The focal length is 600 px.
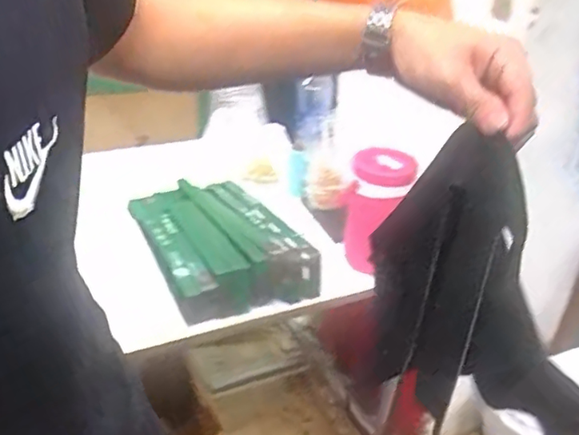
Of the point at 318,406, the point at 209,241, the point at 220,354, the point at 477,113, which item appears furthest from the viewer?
the point at 220,354

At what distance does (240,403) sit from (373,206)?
0.938 m

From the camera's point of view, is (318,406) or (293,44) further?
(318,406)

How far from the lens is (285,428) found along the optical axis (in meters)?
1.901

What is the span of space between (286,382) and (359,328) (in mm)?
300

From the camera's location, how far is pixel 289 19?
47.3 centimetres

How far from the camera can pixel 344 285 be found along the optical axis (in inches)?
52.58

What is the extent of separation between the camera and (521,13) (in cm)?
121.4

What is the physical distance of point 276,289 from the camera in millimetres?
1206

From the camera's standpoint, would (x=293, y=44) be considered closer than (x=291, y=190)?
Yes

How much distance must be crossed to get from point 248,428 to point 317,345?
36.4 cm

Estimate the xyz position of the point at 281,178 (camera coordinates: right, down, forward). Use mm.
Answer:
(-23, -106, 1645)

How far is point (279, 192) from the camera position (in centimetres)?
163.3

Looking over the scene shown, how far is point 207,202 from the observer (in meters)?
1.422

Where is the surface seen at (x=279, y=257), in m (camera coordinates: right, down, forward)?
(-0.020, 0.082, 1.223)

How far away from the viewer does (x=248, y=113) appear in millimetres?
1792

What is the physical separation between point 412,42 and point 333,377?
162.3cm

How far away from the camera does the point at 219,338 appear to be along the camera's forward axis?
87.06 inches

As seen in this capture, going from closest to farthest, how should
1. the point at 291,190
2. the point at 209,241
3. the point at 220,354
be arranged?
the point at 209,241 < the point at 291,190 < the point at 220,354

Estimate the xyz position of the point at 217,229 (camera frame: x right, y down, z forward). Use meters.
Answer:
(-0.154, 0.027, 1.299)

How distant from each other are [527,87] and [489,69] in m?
0.034

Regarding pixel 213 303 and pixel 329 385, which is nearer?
pixel 213 303

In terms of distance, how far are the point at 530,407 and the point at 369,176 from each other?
2.240 ft
